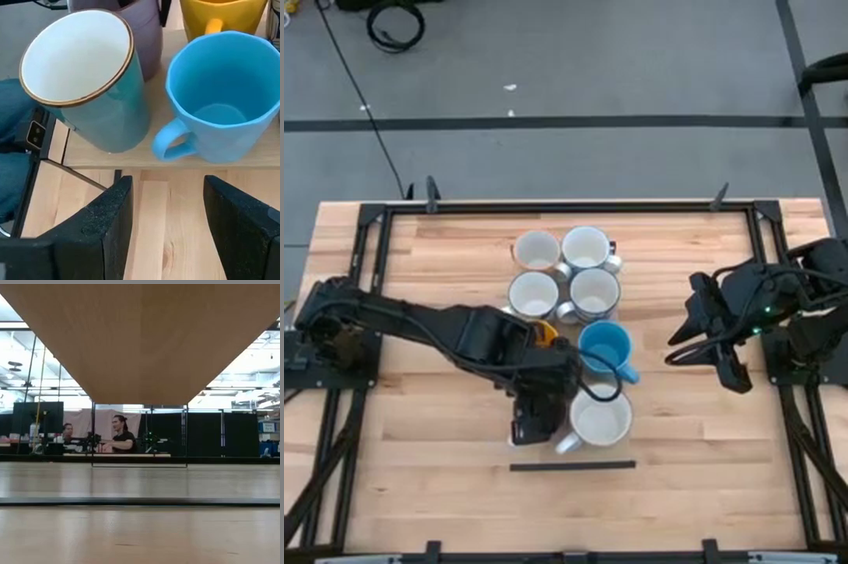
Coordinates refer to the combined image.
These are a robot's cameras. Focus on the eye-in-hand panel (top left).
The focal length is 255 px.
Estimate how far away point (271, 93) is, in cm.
20.5
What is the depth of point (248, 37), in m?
0.206
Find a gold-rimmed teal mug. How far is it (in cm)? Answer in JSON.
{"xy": [91, 86], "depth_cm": 19.1}
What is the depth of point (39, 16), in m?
1.986
